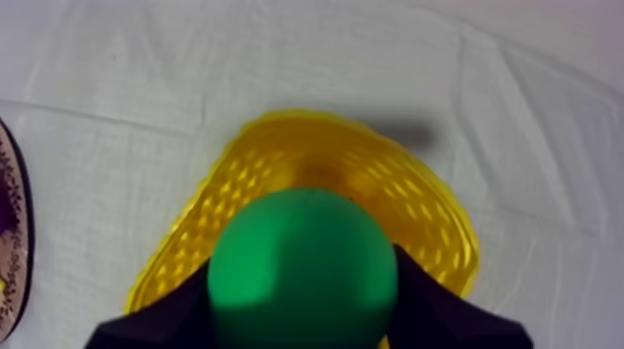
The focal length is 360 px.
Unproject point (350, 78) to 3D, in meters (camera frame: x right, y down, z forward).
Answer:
(0.027, -0.090, 0.326)

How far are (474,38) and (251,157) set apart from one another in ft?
0.898

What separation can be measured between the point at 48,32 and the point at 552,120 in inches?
22.99

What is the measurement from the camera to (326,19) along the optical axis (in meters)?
0.331

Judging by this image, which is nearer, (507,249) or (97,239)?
(97,239)

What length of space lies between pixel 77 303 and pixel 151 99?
216 mm

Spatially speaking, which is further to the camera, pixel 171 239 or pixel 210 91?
pixel 210 91

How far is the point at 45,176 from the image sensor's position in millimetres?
292

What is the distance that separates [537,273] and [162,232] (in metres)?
0.369

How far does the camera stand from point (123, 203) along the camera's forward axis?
0.297 m

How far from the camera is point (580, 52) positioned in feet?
1.046

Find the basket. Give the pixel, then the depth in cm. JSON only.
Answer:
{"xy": [279, 135], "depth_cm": 21.3}

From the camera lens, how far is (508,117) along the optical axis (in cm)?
33.2

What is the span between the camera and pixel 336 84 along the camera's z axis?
1.062 ft

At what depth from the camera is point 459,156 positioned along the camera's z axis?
1.062ft

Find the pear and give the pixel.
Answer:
(302, 270)

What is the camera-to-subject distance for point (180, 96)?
0.312 metres

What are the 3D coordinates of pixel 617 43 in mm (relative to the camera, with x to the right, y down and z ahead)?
(323, -145, 277)
